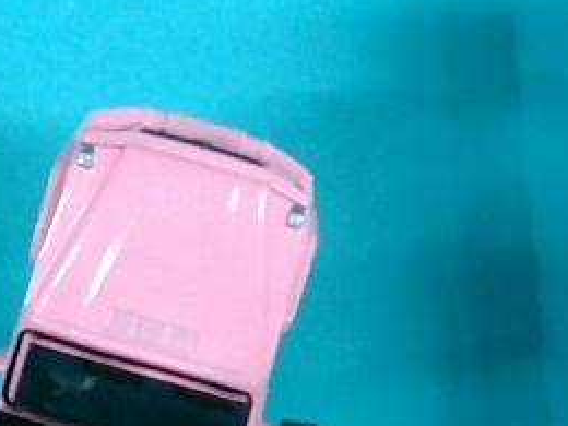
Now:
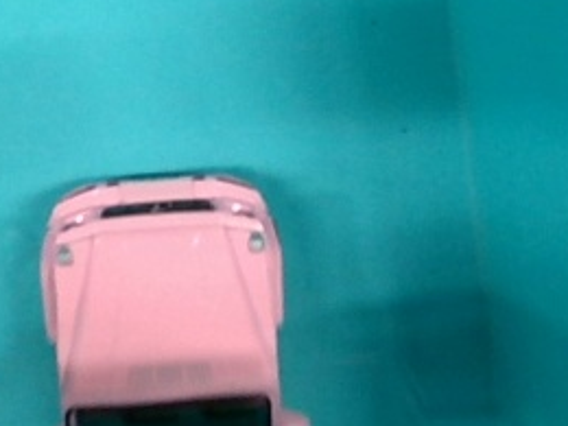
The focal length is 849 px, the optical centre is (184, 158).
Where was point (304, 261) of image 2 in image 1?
[383, 207]
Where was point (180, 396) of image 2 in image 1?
moved
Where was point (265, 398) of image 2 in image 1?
moved
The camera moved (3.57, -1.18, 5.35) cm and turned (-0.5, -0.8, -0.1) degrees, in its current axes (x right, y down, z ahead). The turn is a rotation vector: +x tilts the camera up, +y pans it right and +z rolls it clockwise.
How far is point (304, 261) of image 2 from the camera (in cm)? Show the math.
Same point in image 1: (383, 207)
Lens distortion: small
Without the rotation = (383, 207) rotated by (0.5, 0.8, 0.1) degrees = (395, 200)
Shift in x = 395 - 304 = 91 px
Pixels from centre = 395 - 184 = 211 px
Depth = (focal length × move right - pixels from centre × move ahead) / shift = (849 × 3.57 - 211 × 5.35) / 91 = (3030.93 - 1128.85) / 91 = 1902.08 / 91 = 20.9 cm
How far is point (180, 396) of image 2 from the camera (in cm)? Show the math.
Same point in image 1: it moved, so can't triangulate
Depth ≈ 16.4 cm
